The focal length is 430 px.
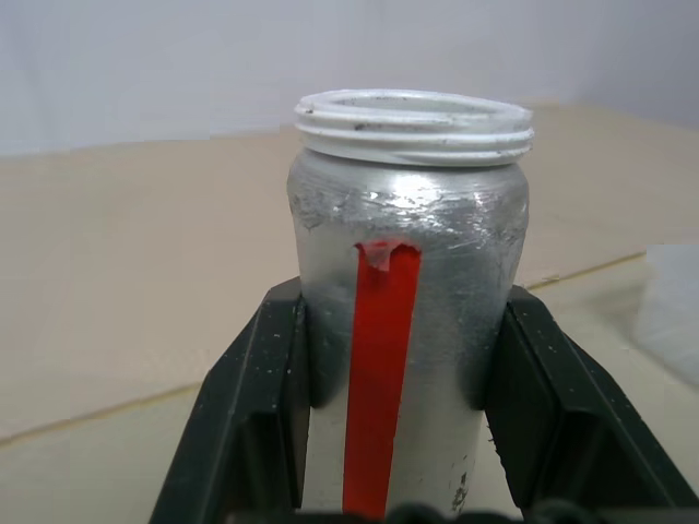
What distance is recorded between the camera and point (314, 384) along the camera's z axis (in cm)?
8.2

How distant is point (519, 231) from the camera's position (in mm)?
70

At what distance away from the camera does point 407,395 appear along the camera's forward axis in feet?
0.239

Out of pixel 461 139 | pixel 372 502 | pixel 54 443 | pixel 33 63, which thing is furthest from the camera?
pixel 33 63

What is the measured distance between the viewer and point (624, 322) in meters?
0.210

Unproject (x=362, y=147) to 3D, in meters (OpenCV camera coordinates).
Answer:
(0.002, -0.017, 0.064)

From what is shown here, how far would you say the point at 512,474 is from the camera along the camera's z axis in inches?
2.82

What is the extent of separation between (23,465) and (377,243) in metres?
0.160

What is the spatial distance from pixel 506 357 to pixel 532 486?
0.79 inches

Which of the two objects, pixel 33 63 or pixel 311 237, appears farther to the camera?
pixel 33 63

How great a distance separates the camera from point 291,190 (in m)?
0.074

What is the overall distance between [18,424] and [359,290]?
168 millimetres

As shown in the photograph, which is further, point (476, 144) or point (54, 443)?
point (54, 443)

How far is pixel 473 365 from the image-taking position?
74mm

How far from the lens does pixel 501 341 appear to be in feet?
0.248

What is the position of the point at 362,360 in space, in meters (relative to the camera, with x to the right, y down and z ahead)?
(0.002, 0.016, 0.070)

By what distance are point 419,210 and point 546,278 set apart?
0.213m

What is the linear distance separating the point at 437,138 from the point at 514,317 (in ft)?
0.114

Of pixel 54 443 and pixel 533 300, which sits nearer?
pixel 533 300

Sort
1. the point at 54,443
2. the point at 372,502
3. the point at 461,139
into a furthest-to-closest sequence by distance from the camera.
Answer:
the point at 54,443, the point at 372,502, the point at 461,139

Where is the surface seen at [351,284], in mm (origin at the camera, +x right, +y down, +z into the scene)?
(0, 3, 69)

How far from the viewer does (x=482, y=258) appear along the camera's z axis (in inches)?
2.60

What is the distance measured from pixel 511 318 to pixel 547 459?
2.3 cm
